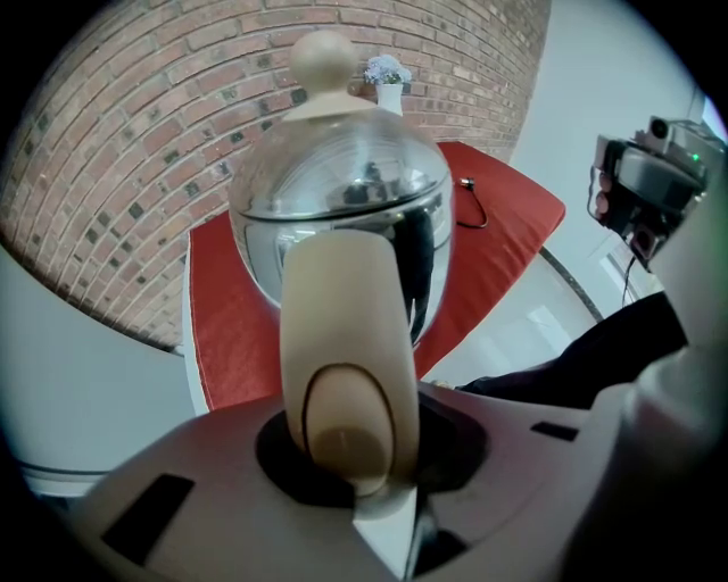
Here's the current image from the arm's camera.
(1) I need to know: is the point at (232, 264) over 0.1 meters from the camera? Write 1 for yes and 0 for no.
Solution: 1
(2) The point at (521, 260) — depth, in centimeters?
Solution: 26.6
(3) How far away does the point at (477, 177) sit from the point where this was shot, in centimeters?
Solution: 42.7
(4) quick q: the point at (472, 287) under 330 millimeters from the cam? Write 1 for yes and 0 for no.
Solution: 1
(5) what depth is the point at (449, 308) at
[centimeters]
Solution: 23.3
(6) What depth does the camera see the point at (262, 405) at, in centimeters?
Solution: 6.8
